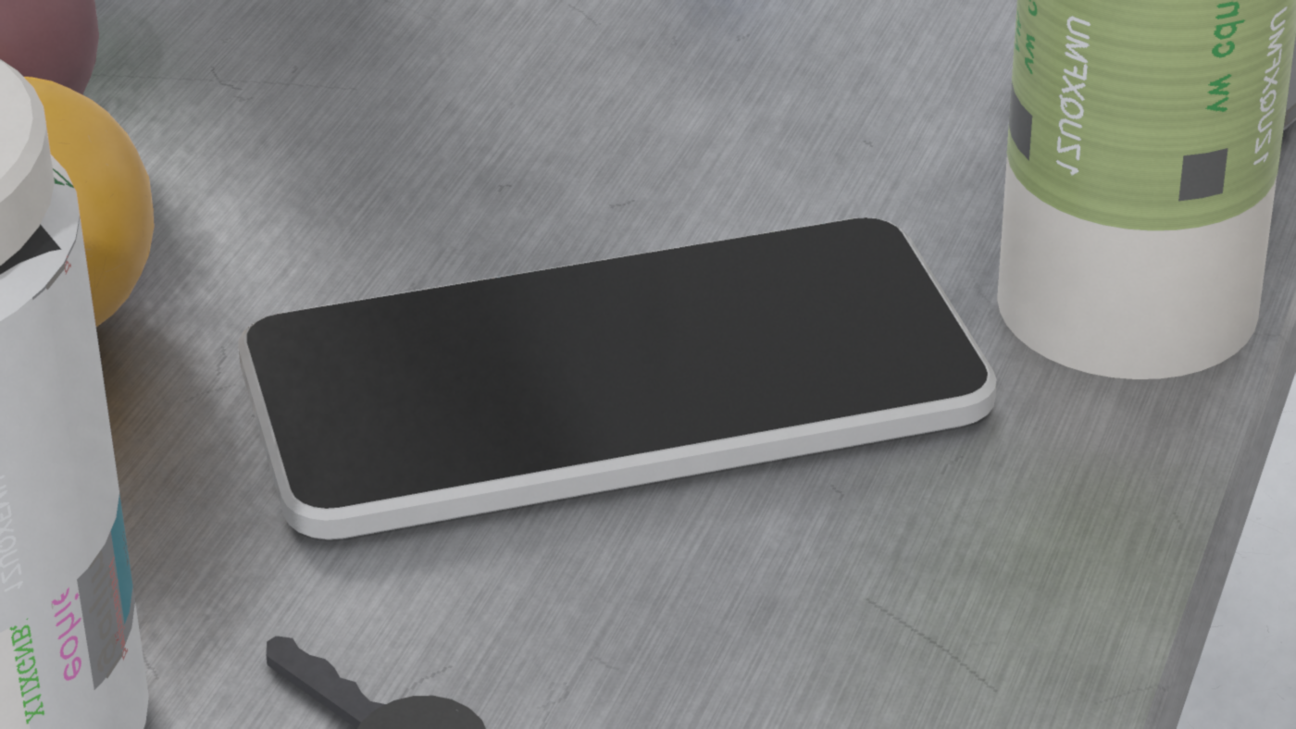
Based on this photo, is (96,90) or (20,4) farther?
(96,90)

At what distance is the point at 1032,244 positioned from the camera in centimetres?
68.5

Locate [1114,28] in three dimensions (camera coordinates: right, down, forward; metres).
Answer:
(0.097, -0.070, 0.640)

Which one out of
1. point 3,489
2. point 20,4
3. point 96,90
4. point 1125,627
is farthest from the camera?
point 96,90

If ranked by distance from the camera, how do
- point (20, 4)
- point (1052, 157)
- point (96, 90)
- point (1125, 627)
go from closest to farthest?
point (1125, 627) → point (1052, 157) → point (20, 4) → point (96, 90)

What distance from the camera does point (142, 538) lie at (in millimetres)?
648

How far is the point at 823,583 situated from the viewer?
2.080 feet

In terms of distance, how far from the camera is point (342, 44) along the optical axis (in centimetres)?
81.3

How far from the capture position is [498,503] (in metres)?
0.651

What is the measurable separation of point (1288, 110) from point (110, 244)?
29.2cm

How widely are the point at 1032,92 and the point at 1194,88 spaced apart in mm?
37

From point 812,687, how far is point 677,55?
0.247m

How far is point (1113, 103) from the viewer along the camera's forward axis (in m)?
0.650

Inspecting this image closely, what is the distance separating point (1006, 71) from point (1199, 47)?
16.1 centimetres

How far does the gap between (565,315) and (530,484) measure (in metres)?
0.060

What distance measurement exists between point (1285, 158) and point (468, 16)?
0.219 metres

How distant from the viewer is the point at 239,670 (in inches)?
24.19

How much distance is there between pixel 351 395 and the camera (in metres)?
0.674

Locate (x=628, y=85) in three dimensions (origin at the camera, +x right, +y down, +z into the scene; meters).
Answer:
(-0.005, -0.072, 0.795)

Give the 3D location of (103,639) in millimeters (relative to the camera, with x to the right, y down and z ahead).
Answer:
(-100, 50, 564)

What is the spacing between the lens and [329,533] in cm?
64.4

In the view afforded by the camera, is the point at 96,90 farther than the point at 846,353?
Yes
